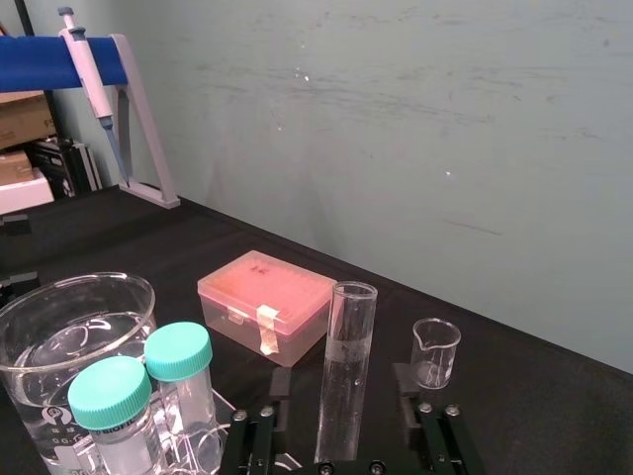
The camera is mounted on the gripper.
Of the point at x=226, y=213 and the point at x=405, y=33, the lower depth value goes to the point at x=405, y=33.
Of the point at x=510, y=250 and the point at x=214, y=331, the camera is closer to the point at x=214, y=331.
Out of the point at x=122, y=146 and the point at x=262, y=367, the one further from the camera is the point at x=122, y=146.
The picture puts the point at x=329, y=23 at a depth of 71.8cm.
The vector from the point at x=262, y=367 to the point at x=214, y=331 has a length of 7.7cm.
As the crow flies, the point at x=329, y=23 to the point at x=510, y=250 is 52.6cm.
